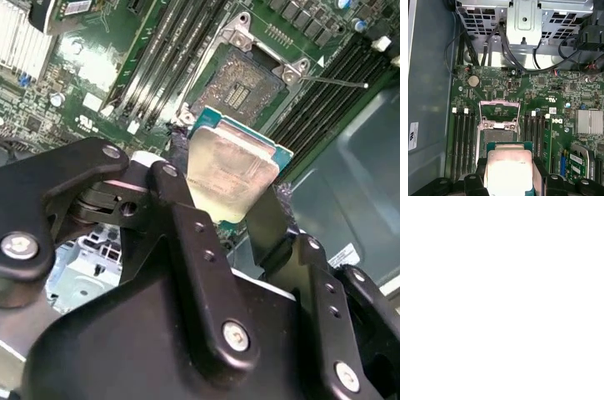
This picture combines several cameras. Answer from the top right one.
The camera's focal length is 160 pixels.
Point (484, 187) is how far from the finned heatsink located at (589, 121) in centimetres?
24.5 centimeters

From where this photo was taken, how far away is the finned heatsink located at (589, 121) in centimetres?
28.2 centimeters

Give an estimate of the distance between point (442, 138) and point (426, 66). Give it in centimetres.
12.8 centimeters

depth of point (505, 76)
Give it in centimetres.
29.7 centimeters

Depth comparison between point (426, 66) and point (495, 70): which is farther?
point (495, 70)

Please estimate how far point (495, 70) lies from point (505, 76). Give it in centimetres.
2.2 centimeters

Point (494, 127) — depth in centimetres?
28.3 centimeters

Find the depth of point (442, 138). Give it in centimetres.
26.6 centimeters

